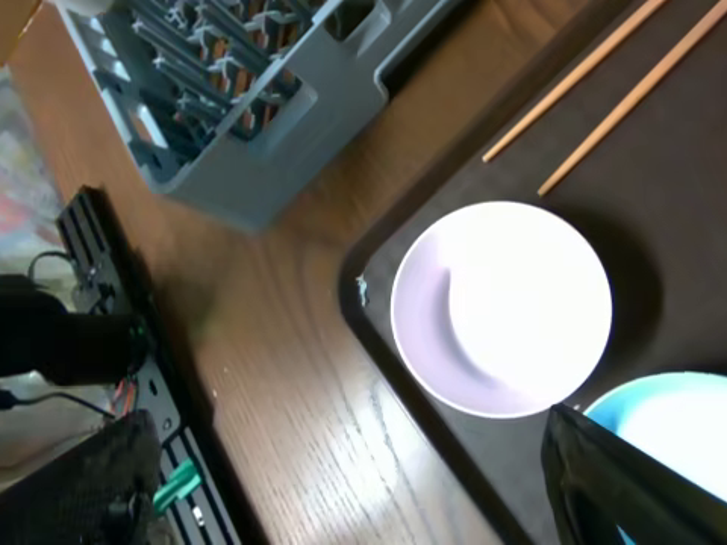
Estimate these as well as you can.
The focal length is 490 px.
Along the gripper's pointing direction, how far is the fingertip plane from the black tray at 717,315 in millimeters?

154

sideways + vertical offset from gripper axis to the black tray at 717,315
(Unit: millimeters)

right by 198, then down by 57

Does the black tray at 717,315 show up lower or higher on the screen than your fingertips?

higher

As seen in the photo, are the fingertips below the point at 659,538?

no

